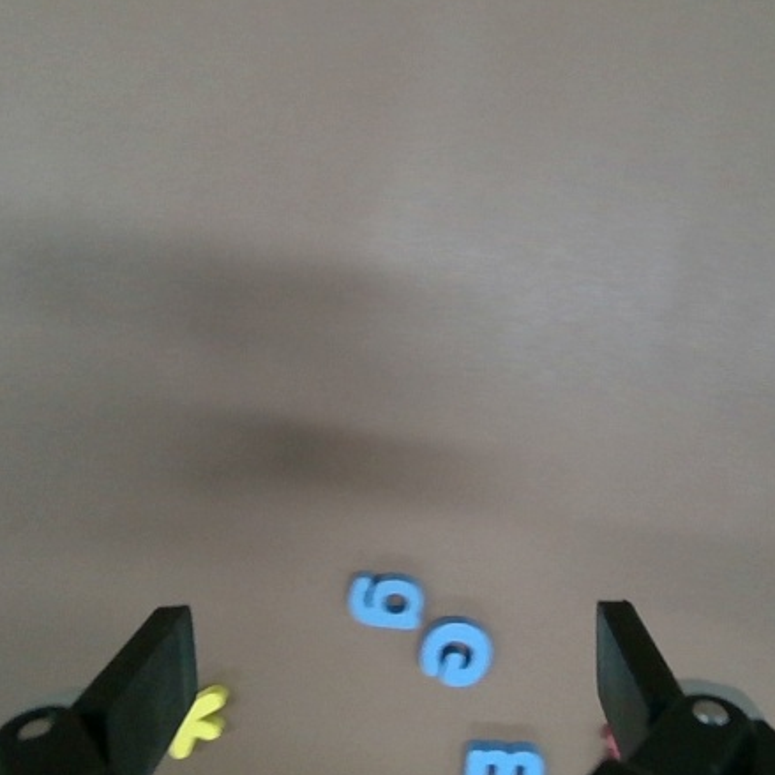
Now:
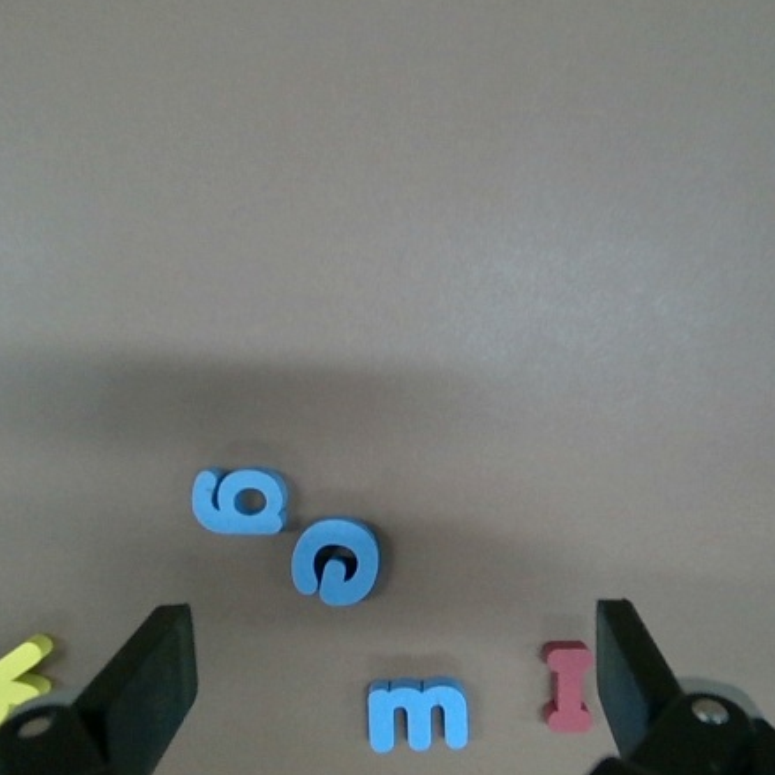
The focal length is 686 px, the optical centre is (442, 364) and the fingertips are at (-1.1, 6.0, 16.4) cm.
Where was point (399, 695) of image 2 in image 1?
[492, 755]
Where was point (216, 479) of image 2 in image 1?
[370, 584]
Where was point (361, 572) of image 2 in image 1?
[474, 663]
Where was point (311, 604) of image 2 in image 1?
[435, 683]
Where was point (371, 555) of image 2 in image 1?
[484, 650]
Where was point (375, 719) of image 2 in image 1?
[471, 772]
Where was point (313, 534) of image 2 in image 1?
[440, 632]
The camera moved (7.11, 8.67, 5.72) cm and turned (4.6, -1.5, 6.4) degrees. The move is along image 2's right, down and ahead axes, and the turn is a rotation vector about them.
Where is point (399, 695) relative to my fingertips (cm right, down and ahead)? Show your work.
In image 1: (492, 755)
Lens distortion: small
Without the rotation = (492, 755) rotated by (-4.6, 1.5, -6.4) degrees = (562, 823)
Parallax in x = 562 - 399 = 163 px
Pixels from centre = 562 - 442 = 120 px
Depth = (focal length * move right - pixels from centre * move ahead) / parallax = (686 * 7.11 - 120 * 5.72) / 163 = (4877.46 - 686.4) / 163 = 4191.06 / 163 = 25.7 cm
Right of the camera = (x - centre x) * depth / focal length = (399 - 442) * 25.7 / 686 = -1.6 cm
Down from the camera = (y - centre y) * depth / focal length = (695 - 364) * 25.7 / 686 = 12.4 cm
From the fingertips = (right, down, depth) - fingertips = (-1.6, 12.4, 25.7) - (-1.1, 6.0, 16.4) = (-0.5, 6.4, 9.3) cm
Between the fingers? no
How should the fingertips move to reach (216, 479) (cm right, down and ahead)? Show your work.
In image 1: (370, 584)
Lens distortion: small
Without the rotation = (370, 584) rotated by (-4.6, 1.5, -6.4) degrees = (415, 652)
Parallax in x = 415 - 216 = 199 px
Pixels from centre = 415 - 442 = -27 px
Depth = (focal length * move right - pixels from centre * move ahead) / parallax = (686 * 7.11 - (-27) * 5.72) / 199 = (4877.46 - (-154.44)) / 199 = 5031.9 / 199 = 25.3 cm
Right of the camera = (x - centre x) * depth / focal length = (216 - 442) * 25.3 / 686 = -8.3 cm
Down from the camera = (y - centre y) * depth / focal length = (479 - 364) * 25.3 / 686 = 4.2 cm
From the fingertips = (right, down, depth) - fingertips = (-8.3, 4.2, 25.3) - (-1.1, 6.0, 16.4) = (-7.2, -1.8, 8.9) cm
Between the fingers? no
